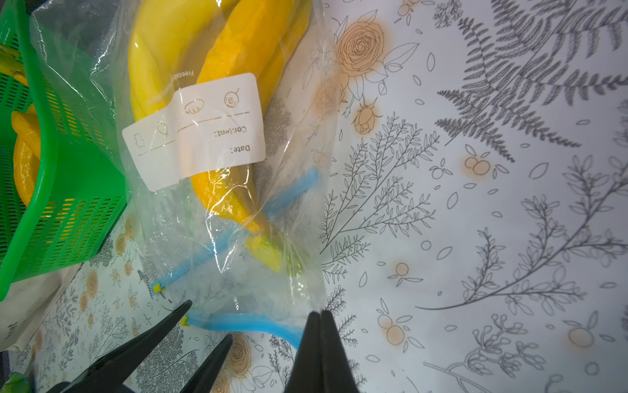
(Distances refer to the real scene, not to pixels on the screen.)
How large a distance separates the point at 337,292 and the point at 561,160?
157 millimetres

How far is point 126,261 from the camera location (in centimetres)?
31.4

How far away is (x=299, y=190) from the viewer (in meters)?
0.19

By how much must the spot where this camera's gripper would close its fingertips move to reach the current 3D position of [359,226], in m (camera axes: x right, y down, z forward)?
(0.032, -0.031, 0.073)

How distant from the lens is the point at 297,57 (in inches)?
8.01

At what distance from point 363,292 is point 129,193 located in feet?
1.11

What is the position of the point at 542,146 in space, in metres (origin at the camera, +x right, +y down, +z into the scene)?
(0.128, -0.027, 0.125)

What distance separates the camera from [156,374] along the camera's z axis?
0.27 m

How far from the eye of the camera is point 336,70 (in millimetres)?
185

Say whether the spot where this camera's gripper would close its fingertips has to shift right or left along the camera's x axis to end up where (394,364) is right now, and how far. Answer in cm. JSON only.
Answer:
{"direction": "right", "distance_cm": 5.3}

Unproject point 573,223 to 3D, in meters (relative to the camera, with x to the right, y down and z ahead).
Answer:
(0.137, 0.012, 0.117)

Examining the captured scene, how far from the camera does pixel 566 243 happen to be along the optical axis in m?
0.12

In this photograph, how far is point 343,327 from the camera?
168 millimetres

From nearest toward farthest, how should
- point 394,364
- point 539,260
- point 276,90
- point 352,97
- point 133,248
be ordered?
point 539,260, point 394,364, point 352,97, point 276,90, point 133,248

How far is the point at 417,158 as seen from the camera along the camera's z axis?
0.15m

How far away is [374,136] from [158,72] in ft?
0.55

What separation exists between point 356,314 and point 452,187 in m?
0.11

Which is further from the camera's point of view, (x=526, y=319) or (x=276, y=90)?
(x=276, y=90)

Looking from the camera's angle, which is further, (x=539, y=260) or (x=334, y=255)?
(x=334, y=255)

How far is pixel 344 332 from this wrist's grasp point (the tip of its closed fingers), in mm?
88

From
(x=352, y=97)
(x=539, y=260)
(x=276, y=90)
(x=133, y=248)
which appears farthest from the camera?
(x=133, y=248)

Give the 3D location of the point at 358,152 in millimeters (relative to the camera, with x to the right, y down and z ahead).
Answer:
(33, -33, 172)

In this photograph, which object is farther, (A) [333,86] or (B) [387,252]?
(A) [333,86]

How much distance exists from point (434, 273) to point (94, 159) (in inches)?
14.72

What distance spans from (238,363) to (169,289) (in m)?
0.12

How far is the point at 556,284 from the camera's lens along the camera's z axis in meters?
0.12

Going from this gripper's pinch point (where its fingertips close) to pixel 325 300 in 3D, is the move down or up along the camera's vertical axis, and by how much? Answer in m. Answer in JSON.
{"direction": "down", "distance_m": 0.026}
